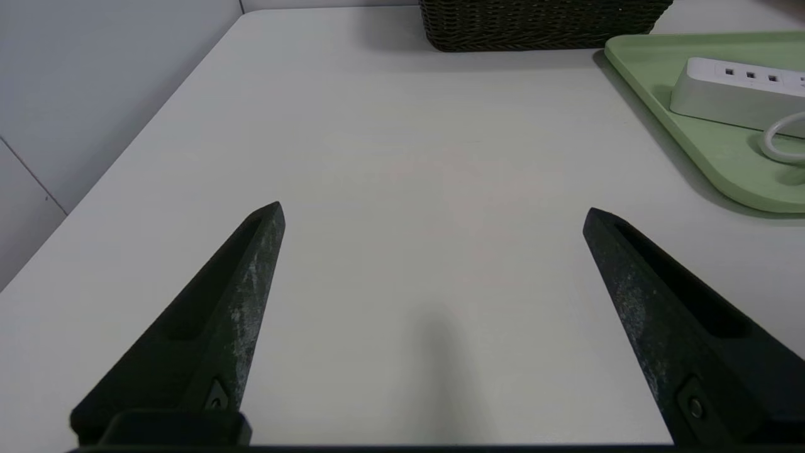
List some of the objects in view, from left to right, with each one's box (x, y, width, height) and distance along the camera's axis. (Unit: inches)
black wicker basket: [419, 0, 254, 52], 16.0 in
green tray: [605, 31, 200, 182], 11.1 in
white power strip: [670, 57, 135, 81], 11.7 in

